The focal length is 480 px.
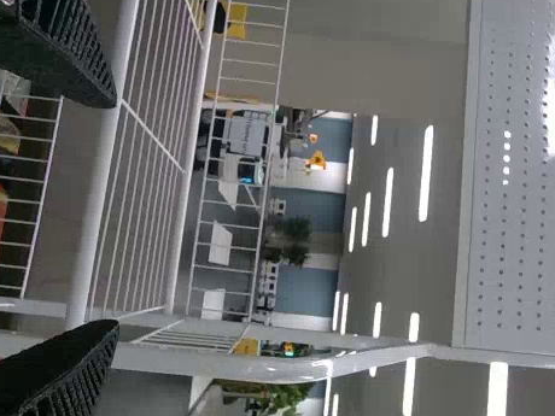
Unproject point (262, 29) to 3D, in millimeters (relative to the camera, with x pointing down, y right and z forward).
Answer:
(-655, -54, 1746)

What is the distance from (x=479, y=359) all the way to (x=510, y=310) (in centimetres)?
7.3

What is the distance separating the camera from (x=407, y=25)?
169.3 centimetres

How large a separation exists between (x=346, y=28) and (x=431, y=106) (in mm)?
736

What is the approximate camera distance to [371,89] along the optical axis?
2.14 m

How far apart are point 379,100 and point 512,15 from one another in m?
1.64

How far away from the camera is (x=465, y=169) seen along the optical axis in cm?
58.9

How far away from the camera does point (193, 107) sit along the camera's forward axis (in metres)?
0.60

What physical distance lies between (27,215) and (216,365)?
1.315ft

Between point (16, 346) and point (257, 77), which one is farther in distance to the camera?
point (257, 77)

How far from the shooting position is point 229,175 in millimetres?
4711

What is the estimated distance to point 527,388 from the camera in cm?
299.9

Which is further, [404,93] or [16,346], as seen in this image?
[404,93]

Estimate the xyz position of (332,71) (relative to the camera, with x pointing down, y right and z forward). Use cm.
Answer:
(-57.8, 23.3, 200.6)

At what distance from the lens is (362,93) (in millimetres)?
2180

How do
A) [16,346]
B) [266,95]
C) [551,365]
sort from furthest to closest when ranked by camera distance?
[266,95], [551,365], [16,346]

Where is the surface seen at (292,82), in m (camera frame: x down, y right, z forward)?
(-0.574, 0.070, 2.175)

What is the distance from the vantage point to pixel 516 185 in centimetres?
58.9

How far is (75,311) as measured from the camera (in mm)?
323

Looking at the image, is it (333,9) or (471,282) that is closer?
(471,282)

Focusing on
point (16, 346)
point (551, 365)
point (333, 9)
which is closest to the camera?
point (16, 346)

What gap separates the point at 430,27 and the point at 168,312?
152.8 cm

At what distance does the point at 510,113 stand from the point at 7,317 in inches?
27.13
